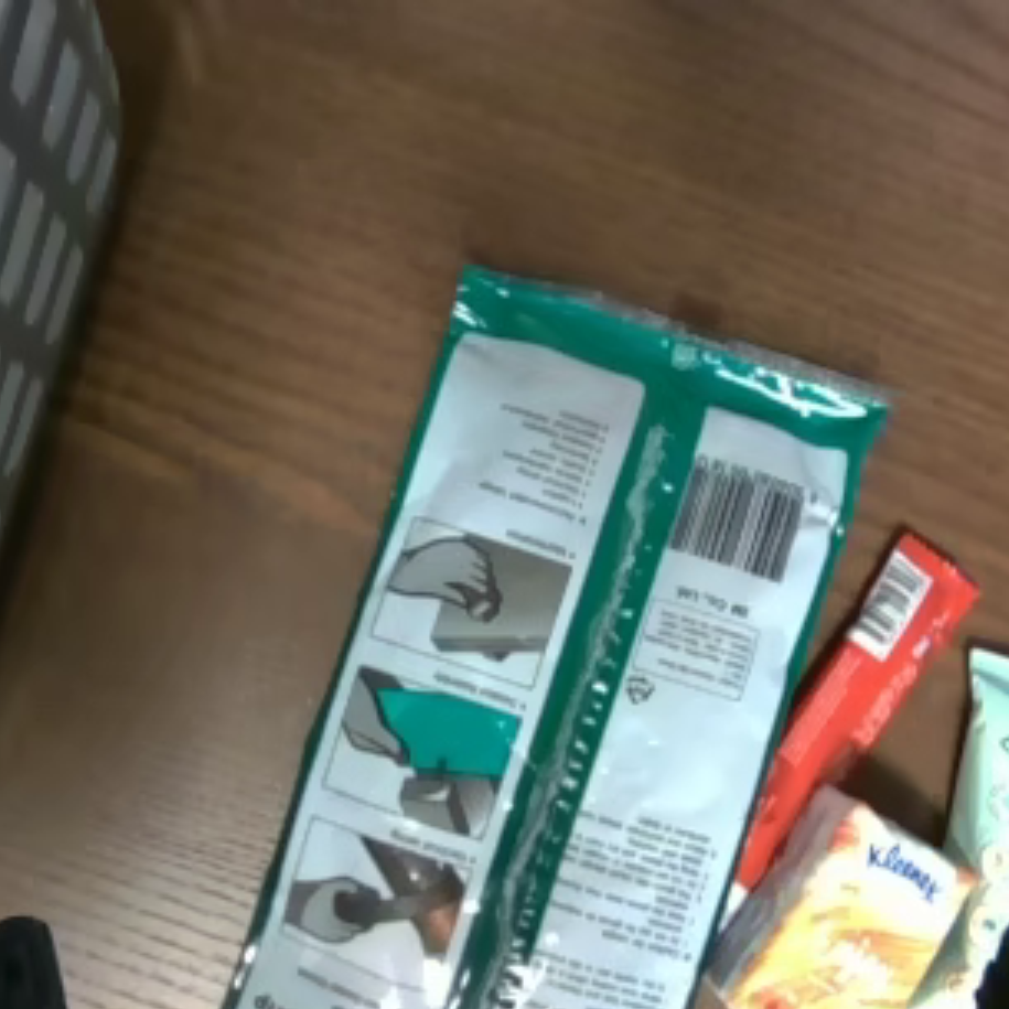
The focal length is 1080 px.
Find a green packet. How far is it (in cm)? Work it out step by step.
Position in the image: (623, 497)
Edge pixels: (320, 720), (735, 855)
Size in pixels = sqrt((735 - 320)**2 + (855 - 720)**2) = 436 px
Real size ~ 13.1 cm
Depth = focal length * real size / size in pixels = 1080 * 13.1 / 436 = 32.4 cm
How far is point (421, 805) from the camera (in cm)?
31.9
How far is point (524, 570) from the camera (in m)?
0.32
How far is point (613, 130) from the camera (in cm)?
34.6
